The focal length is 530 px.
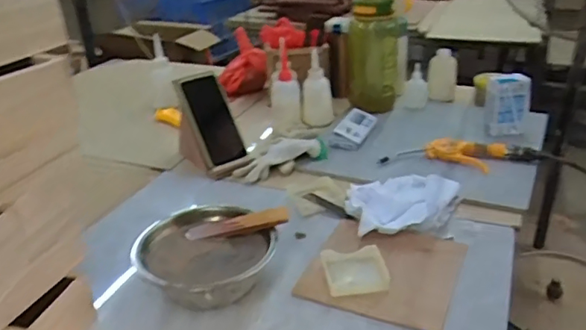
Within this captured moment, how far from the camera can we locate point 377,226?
748 mm

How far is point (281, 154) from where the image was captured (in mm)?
949

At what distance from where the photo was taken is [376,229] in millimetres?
746

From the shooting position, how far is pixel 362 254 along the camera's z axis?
0.704 m

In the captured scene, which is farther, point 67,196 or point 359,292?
point 359,292

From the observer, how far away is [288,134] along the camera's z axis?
1058 mm

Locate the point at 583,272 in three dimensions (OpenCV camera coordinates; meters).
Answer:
(0.716, 0.264, 1.318)

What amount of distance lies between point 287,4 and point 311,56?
4.687 ft

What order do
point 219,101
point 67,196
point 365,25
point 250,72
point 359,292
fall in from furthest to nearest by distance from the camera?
point 250,72 → point 365,25 → point 219,101 → point 359,292 → point 67,196

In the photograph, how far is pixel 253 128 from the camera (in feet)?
4.093

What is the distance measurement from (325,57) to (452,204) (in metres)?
0.570

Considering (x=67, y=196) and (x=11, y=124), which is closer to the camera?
(x=11, y=124)

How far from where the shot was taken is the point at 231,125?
1.017 metres

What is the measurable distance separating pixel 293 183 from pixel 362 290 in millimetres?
287

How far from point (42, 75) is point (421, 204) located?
541 mm

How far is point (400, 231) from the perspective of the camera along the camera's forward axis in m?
0.751

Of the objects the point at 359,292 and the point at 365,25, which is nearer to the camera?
the point at 359,292

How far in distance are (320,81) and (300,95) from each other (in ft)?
0.173

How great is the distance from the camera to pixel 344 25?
120.1 cm

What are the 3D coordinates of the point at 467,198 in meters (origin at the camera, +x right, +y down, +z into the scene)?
(0.272, 0.052, 0.830)

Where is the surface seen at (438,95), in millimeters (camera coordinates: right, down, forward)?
(378, -180, 1392)

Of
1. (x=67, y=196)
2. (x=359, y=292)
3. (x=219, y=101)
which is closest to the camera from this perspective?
(x=67, y=196)

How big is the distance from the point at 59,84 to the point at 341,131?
0.627 m
